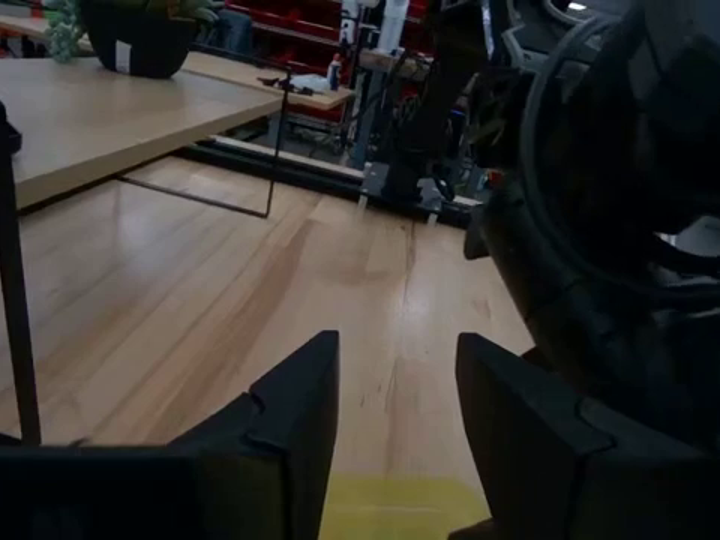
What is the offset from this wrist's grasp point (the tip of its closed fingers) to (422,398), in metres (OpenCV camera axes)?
(0.037, 0.078, 0.262)

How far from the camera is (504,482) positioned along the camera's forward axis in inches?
3.11

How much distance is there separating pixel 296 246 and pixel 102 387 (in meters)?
0.281

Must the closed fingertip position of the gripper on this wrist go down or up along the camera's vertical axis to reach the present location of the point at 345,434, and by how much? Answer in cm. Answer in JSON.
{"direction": "down", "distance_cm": 8.9}

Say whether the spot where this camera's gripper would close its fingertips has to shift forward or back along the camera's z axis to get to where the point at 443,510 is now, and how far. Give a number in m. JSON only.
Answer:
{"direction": "forward", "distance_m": 0.176}

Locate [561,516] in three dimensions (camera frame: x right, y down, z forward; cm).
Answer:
(2.6, 3.2, 6.2)

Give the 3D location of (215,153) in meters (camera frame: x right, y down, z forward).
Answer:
(-0.224, -0.180, 0.751)

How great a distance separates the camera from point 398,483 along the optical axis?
29.7 centimetres

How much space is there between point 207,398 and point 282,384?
27.0 centimetres

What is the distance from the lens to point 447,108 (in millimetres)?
590

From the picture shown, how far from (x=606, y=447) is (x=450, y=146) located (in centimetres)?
66.3

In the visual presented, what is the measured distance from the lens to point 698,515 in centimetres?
4.0

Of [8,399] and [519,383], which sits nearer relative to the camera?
[519,383]

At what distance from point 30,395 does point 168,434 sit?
0.254 feet

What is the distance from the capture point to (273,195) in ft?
2.244

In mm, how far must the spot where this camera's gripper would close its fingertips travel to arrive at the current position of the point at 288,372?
35

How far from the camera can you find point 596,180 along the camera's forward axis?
14.5 cm

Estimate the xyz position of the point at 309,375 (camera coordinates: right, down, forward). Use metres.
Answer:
(-0.008, 0.018, 0.081)

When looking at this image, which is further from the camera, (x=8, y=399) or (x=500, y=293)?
(x=500, y=293)

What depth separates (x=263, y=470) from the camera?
5.3 centimetres

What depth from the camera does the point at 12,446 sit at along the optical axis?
262mm

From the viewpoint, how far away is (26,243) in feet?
1.426

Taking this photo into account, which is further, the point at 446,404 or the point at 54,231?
the point at 54,231

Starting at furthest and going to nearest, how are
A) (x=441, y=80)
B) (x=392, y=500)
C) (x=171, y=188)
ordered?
(x=171, y=188) > (x=441, y=80) > (x=392, y=500)

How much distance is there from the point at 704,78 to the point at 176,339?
34.9 cm

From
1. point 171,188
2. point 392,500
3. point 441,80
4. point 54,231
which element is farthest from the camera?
point 171,188

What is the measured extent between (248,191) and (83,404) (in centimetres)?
42.9
